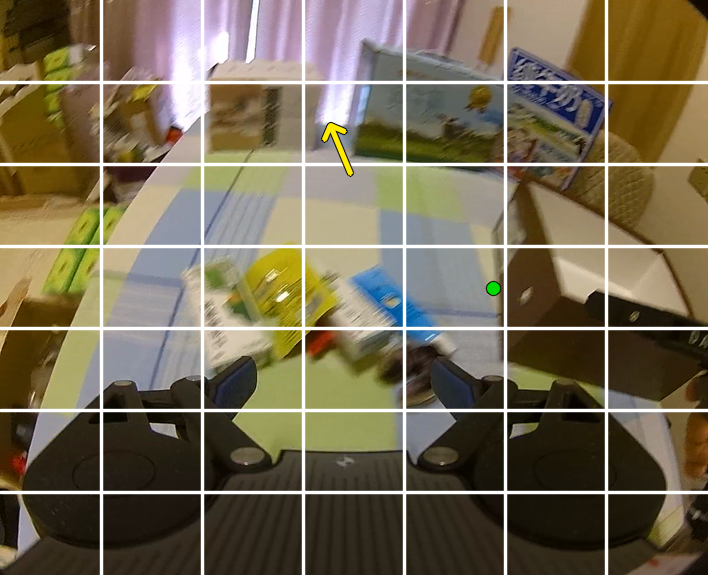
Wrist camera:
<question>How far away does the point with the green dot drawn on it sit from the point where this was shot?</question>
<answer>That's 41.3cm.</answer>
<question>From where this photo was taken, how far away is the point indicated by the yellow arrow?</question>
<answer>63.8cm or so.</answer>
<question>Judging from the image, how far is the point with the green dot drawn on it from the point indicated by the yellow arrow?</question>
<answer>Close to 46.5cm.</answer>
